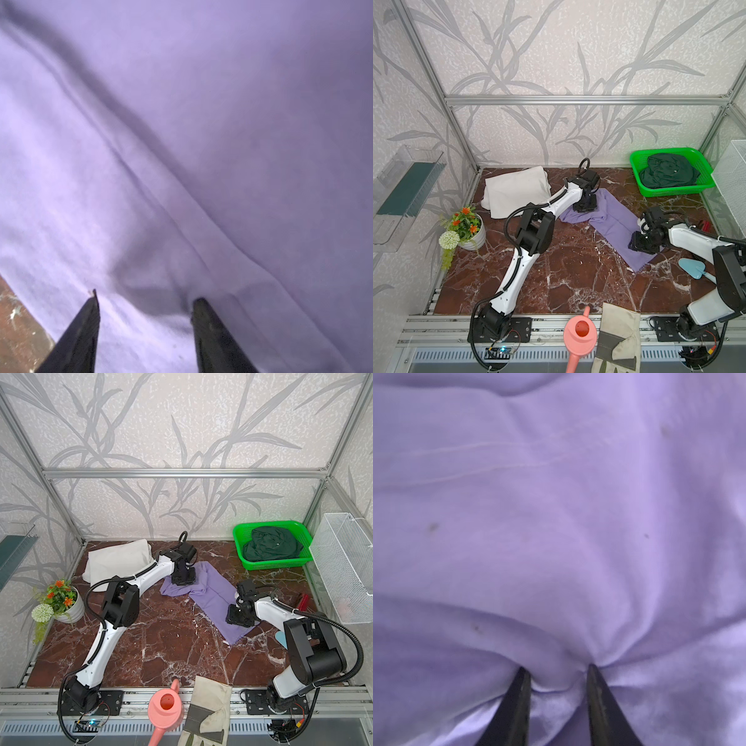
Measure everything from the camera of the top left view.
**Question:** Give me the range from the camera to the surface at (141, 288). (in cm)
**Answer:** 9.9 cm

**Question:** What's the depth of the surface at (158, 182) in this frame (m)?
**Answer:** 0.085 m

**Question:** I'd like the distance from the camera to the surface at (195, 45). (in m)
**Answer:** 0.071 m

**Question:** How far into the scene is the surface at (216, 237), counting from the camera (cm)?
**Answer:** 8.7 cm

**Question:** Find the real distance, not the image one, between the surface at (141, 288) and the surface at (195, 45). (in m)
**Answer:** 0.097 m

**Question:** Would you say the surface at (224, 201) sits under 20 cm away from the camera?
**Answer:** yes

